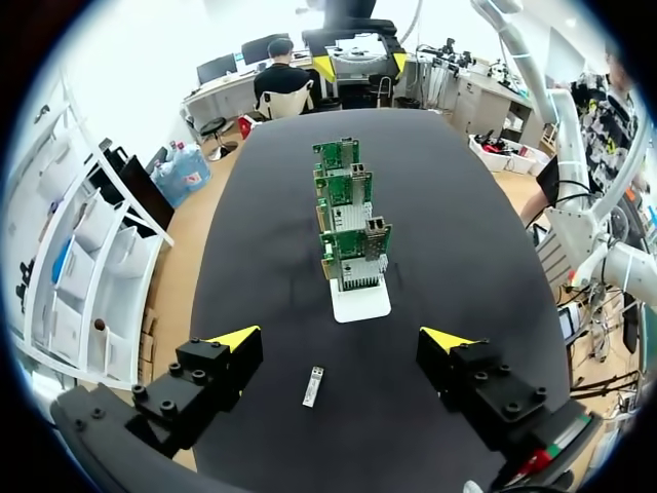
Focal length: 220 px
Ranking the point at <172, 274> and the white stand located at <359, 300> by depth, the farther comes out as the point at <172, 274>.
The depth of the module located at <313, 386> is 238 mm.
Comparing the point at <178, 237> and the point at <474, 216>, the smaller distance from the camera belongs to the point at <474, 216>.
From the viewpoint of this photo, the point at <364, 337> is 277 mm away.
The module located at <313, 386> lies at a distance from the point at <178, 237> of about 1737 mm.
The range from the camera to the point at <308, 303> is 308 mm.
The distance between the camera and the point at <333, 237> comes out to 191 mm.
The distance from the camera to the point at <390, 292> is 309 mm.
